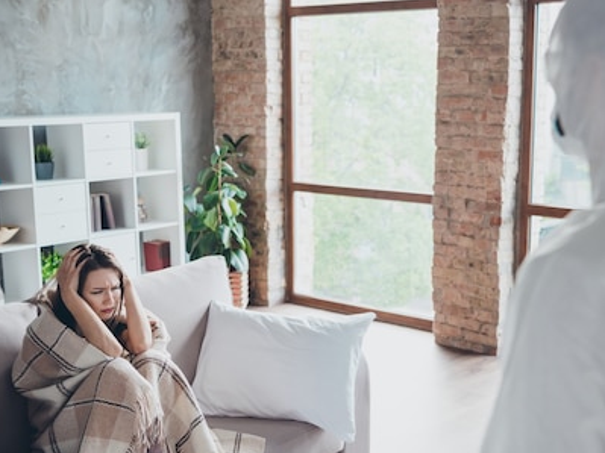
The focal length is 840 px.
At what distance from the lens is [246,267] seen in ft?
19.9

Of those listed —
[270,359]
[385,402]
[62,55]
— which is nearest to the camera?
[270,359]

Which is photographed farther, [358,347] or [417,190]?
[417,190]

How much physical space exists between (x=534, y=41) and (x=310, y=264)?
243cm

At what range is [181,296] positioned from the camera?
123 inches

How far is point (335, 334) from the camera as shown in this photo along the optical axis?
9.72ft

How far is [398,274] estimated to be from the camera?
5.74 m

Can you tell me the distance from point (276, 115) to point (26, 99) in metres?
1.72

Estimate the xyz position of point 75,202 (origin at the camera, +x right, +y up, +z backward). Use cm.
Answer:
(-134, 14, -514)

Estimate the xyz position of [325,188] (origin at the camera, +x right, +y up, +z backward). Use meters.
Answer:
(0.17, 0.27, -6.07)

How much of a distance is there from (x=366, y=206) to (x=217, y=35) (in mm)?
1721

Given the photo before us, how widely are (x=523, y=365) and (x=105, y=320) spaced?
72.9 inches

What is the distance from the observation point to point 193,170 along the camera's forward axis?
635 cm

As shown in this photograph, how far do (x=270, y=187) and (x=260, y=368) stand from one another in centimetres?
340

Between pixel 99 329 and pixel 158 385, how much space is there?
0.25m

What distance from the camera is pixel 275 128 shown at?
619 cm

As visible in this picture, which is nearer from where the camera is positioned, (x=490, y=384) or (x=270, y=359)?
(x=270, y=359)

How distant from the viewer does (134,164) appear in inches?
215

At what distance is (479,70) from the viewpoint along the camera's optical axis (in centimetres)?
485

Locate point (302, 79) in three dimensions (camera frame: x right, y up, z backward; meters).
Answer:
(0.00, 1.07, -6.16)

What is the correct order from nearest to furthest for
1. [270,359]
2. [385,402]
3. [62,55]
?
[270,359], [385,402], [62,55]

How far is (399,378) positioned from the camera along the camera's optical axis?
4.63m
